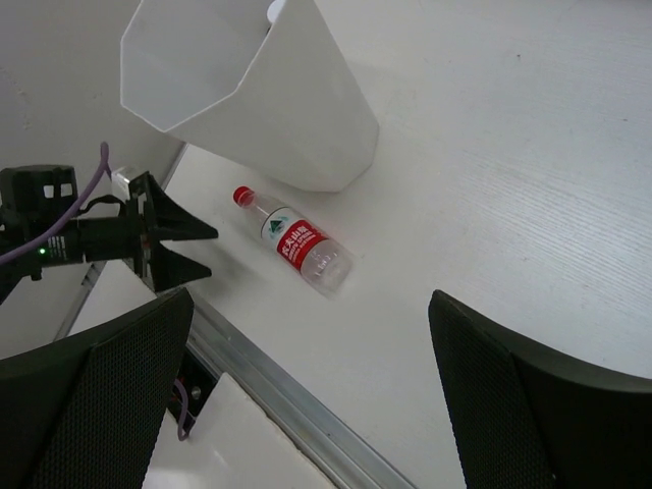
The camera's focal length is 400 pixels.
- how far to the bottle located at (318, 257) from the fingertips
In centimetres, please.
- 39.3 centimetres
